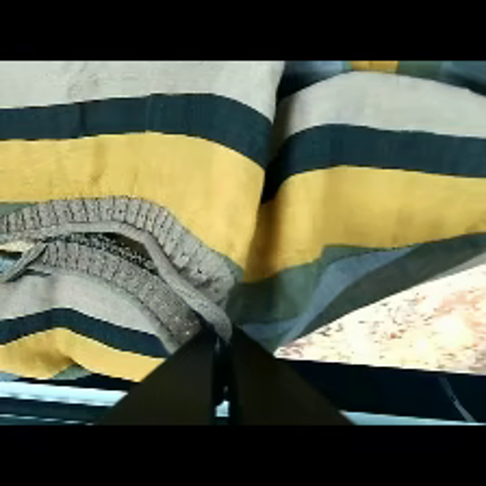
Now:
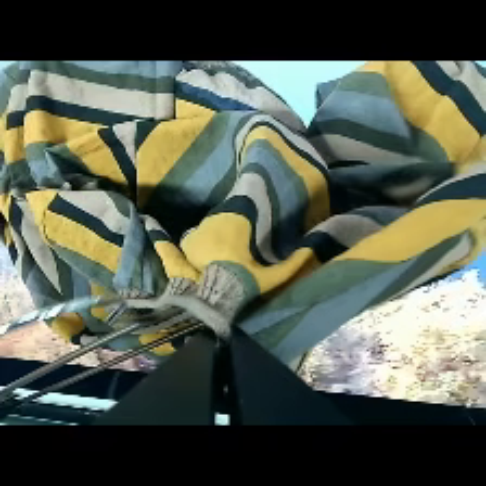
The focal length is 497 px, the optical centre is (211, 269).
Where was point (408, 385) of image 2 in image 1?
[455, 352]
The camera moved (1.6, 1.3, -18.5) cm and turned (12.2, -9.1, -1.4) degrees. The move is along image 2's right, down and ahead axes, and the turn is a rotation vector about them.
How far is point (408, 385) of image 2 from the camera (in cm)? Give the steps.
Match in image 1: (455, 352)
Lens distortion: small
With the camera's turn undone = (455, 352) rotated by (-12.2, 9.1, 1.4) degrees = (580, 490)
Parallax in x = 580 - 408 = 172 px
Pixels from centre = 580 - 211 = 369 px
Depth = (focal length * move right - pixels from centre * move ahead) / parallax = (497 * 1.6 - 369 * (-18.5)) / 172 = (795.2 - (-6826.5)) / 172 = 7621.7 / 172 = 44.3 cm
